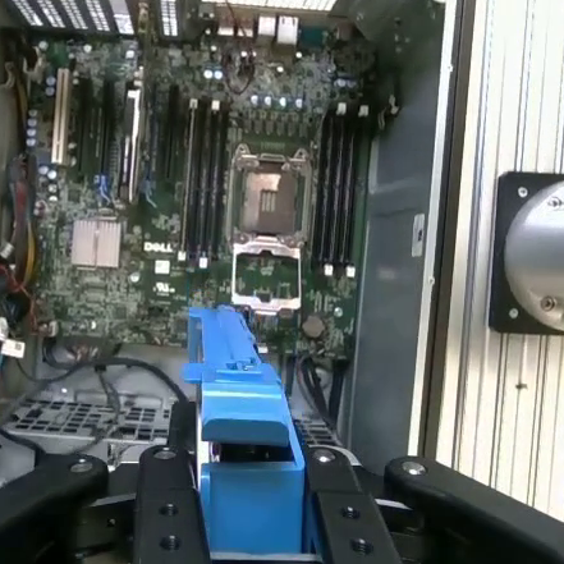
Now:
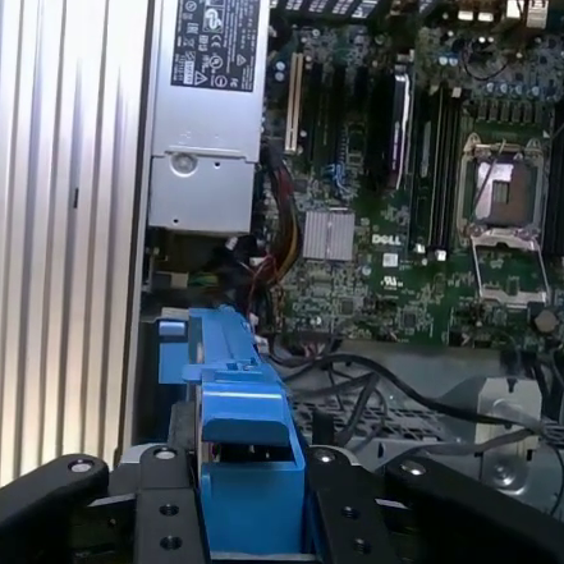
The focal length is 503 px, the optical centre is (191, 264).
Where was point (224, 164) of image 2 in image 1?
out of view
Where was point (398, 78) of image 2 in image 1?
[131, 94]
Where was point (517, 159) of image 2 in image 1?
[285, 169]
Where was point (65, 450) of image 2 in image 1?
out of view
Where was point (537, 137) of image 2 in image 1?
[305, 148]
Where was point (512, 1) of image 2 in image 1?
[264, 19]
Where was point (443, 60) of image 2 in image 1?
[208, 74]
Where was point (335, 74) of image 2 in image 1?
[106, 88]
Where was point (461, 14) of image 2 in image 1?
[221, 30]
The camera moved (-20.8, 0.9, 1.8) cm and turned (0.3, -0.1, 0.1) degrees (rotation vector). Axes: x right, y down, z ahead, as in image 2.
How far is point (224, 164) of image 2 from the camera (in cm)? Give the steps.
Match in image 1: out of view, so can't triangulate
Depth: about 30.6 cm
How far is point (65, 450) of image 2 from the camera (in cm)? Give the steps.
Match in image 1: out of view, so can't triangulate
Depth: about 48.0 cm
